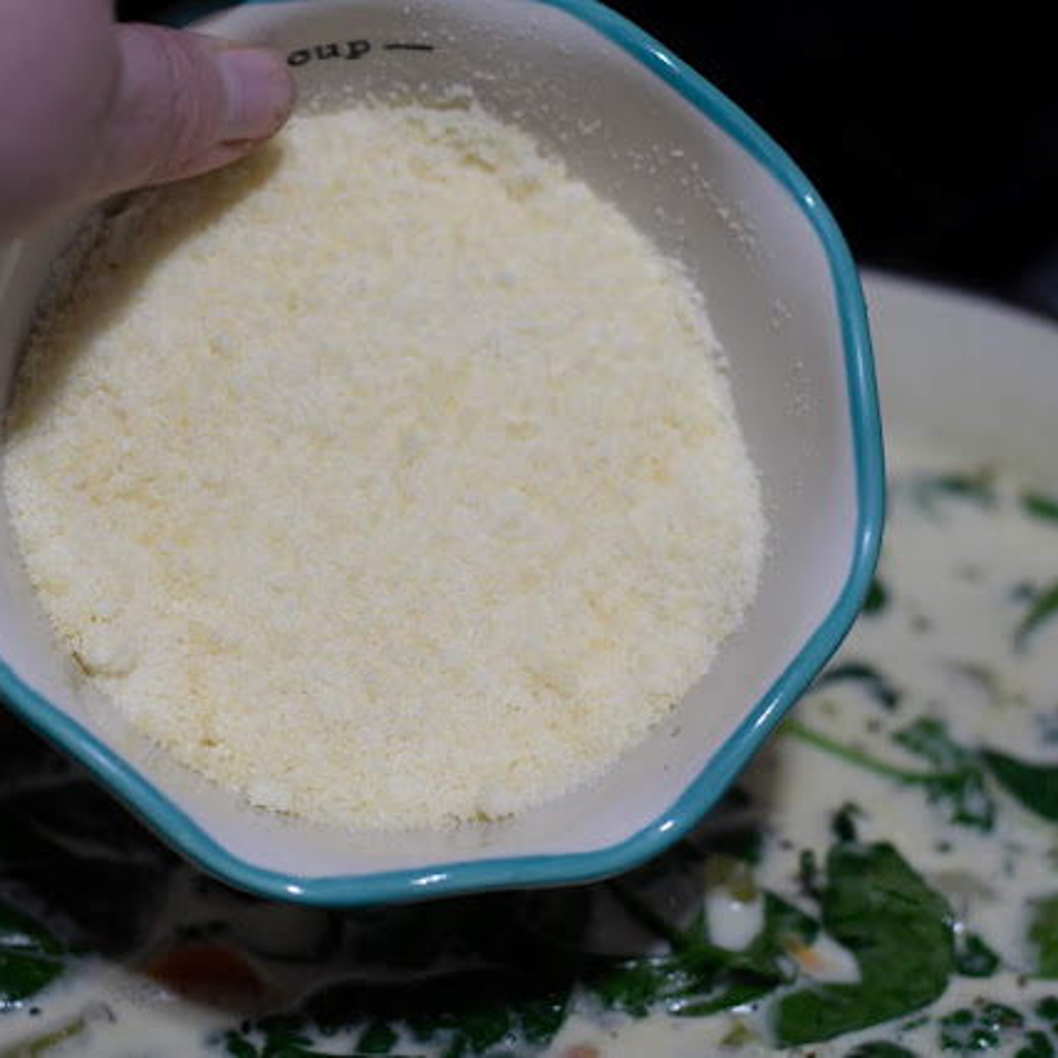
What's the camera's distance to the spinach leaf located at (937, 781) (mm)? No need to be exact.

approx. 438mm

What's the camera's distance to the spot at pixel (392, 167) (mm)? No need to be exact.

approx. 375mm

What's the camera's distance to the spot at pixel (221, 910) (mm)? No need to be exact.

approx. 414mm

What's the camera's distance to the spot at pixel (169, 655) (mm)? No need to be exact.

approx. 351mm

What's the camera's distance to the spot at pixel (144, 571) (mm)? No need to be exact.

approx. 353mm

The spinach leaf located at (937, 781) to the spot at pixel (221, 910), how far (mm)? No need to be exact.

approx. 129mm

